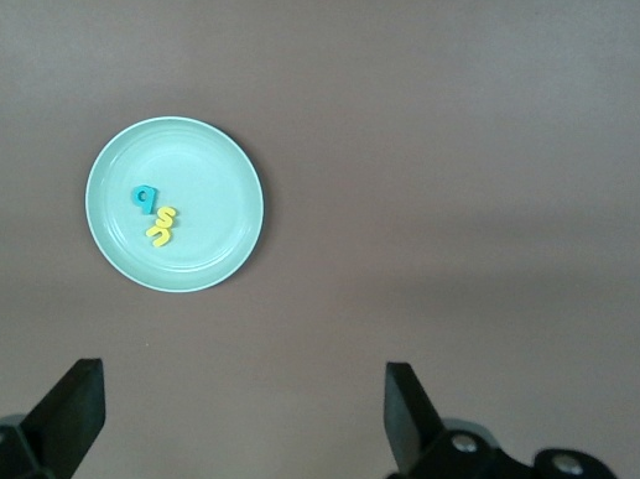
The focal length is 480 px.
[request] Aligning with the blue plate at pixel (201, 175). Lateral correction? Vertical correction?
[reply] Left: 75 mm / up: 42 mm
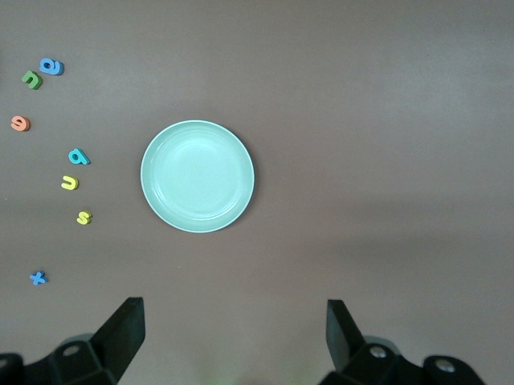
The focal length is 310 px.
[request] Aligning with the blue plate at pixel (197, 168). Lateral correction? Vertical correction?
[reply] Left: 97 mm / up: 60 mm
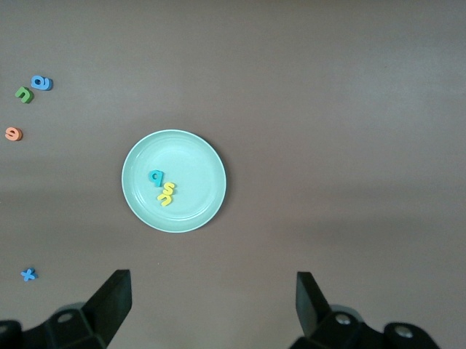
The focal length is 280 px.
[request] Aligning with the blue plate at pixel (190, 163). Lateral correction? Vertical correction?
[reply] Left: 71 mm / up: 38 mm
